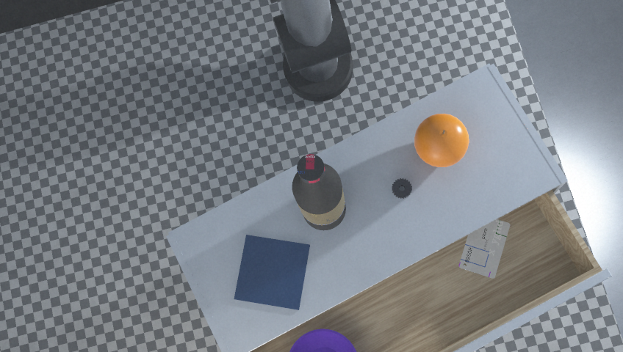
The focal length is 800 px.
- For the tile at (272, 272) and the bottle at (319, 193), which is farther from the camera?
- the tile
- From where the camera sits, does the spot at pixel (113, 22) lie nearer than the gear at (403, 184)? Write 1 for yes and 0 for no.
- 0
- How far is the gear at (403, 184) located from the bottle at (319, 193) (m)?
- 0.201m
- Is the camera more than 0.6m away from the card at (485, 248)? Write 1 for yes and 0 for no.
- 1
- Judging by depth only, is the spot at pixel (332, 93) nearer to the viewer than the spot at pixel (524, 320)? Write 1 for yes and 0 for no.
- 0
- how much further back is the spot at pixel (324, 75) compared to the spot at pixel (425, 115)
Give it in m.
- 0.313m
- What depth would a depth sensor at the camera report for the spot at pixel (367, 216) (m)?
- 1.087m
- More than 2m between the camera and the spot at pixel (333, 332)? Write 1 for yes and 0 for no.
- 0
